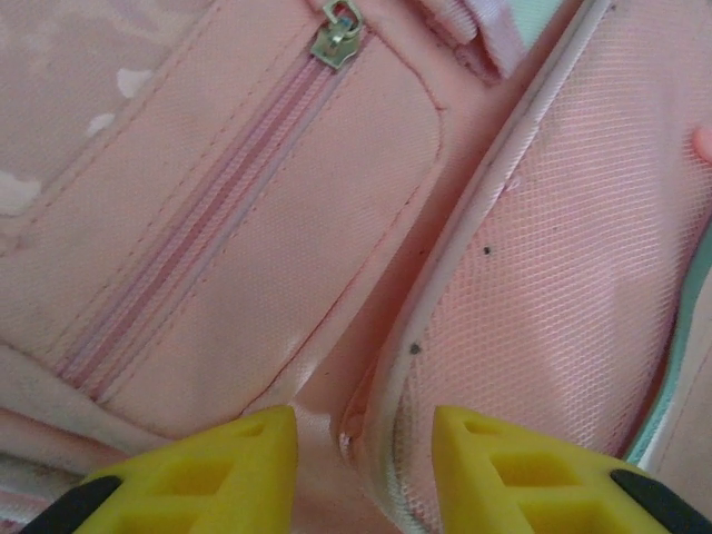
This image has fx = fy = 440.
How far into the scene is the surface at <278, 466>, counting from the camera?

Roughly 77 millimetres.

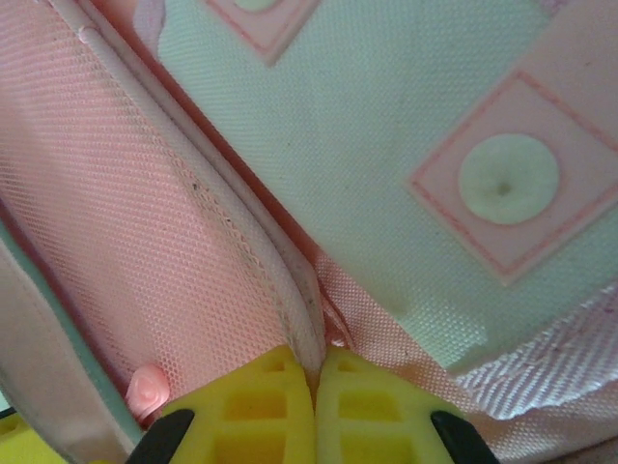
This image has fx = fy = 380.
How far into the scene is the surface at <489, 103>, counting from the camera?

Roughly 65 millimetres.

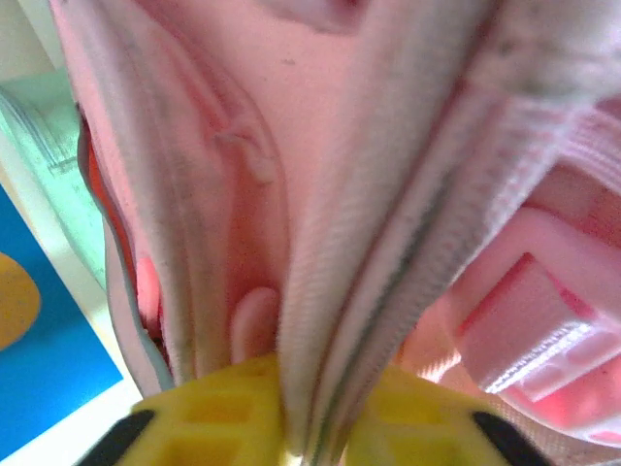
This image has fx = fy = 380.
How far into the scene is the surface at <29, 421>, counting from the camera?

Roughly 559 millimetres.

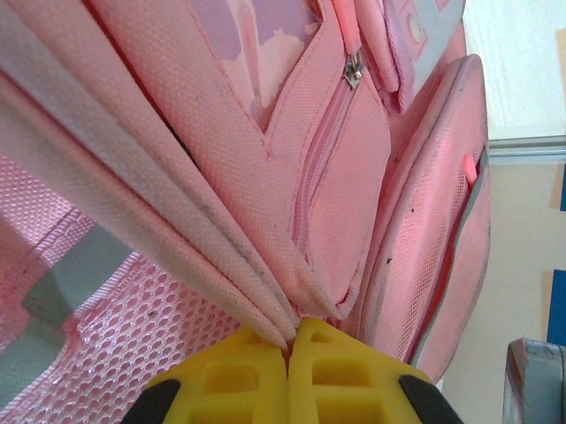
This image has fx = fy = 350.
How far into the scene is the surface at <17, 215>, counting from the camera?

Roughly 72 millimetres.

